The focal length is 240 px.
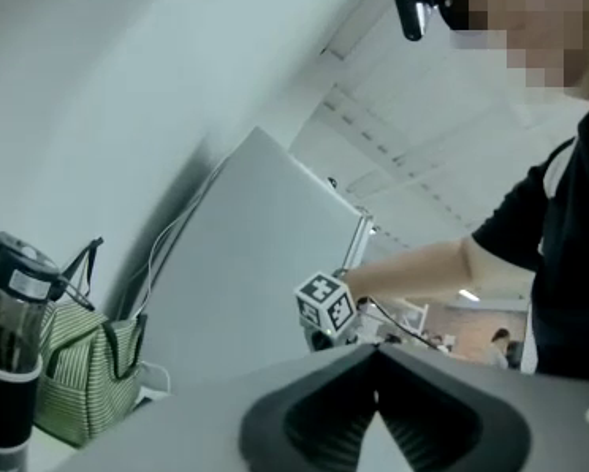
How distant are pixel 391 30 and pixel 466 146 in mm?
1191

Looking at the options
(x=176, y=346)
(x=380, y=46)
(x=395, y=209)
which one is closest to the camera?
(x=176, y=346)

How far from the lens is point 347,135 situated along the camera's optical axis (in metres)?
2.205

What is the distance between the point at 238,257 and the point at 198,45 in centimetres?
47.8

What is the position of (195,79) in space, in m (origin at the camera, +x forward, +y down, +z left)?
(0.436, -0.304, 0.213)

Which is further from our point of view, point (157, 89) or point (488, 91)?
point (488, 91)

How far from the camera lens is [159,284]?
562 millimetres

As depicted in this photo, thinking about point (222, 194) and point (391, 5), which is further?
point (391, 5)

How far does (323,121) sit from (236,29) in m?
1.889

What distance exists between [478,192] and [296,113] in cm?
210.5

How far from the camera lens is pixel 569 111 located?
839 millimetres

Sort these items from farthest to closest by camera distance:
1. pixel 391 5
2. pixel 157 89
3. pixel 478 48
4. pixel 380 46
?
pixel 380 46 → pixel 391 5 → pixel 478 48 → pixel 157 89

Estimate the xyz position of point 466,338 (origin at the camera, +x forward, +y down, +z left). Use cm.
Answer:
(414.0, 235.3, -362.8)

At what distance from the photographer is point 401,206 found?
3052 millimetres

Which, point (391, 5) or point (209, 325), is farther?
point (391, 5)

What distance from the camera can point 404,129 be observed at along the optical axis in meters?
1.922

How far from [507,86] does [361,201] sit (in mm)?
2501

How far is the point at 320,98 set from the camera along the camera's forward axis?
4.902 ft

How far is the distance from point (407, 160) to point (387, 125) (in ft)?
1.580

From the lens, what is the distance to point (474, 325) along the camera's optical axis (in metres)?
4.111

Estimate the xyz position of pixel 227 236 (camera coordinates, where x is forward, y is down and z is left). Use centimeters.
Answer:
(63.9, 0.3, 17.5)

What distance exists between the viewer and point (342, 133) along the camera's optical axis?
2.189 metres

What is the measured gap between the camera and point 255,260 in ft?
2.181
